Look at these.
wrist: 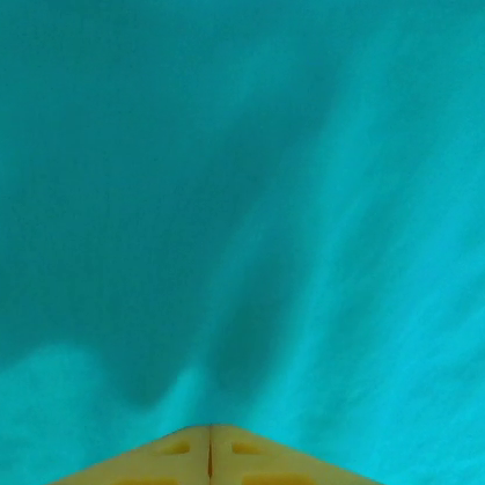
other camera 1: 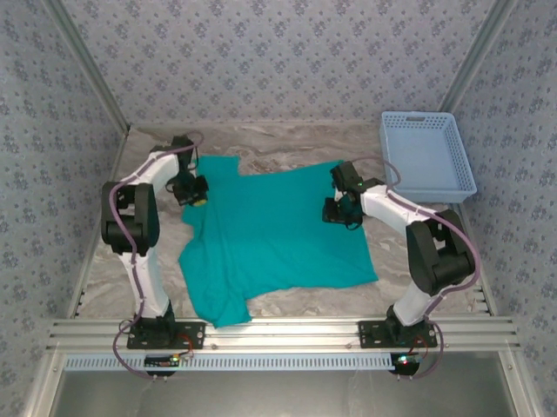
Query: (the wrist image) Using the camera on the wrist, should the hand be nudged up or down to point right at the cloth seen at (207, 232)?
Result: up
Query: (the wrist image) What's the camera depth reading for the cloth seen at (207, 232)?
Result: roughly 100 mm
